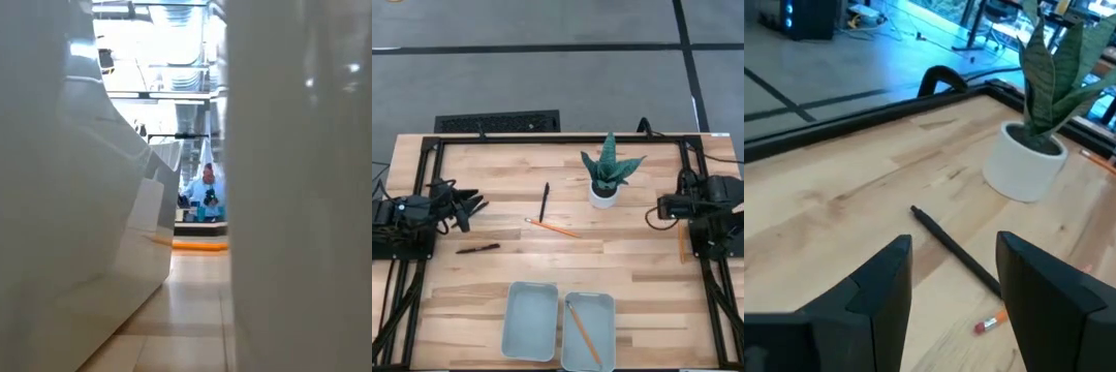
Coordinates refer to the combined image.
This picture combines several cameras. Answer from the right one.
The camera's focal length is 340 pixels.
Distance from the jaw tips to the pen located at x=949, y=249 along the approach axis? Answer: 8.3 inches
